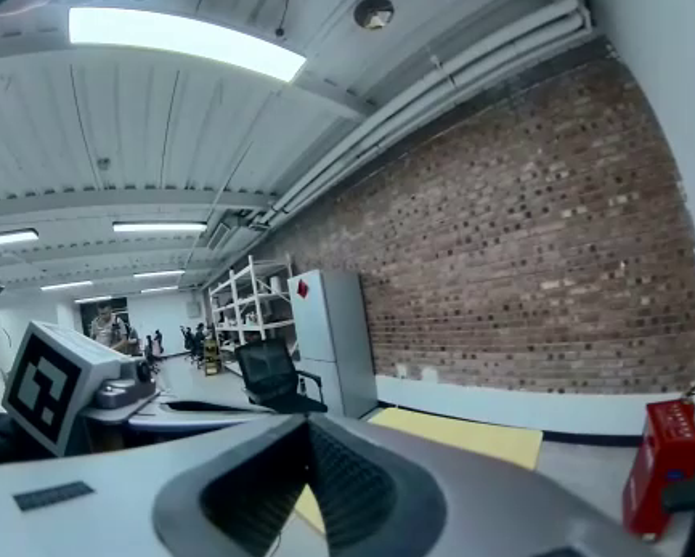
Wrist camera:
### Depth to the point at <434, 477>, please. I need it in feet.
0.2

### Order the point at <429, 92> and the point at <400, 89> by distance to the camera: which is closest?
point at <429, 92>

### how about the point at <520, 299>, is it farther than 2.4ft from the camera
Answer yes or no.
Yes

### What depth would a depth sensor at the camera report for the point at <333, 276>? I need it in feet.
7.2

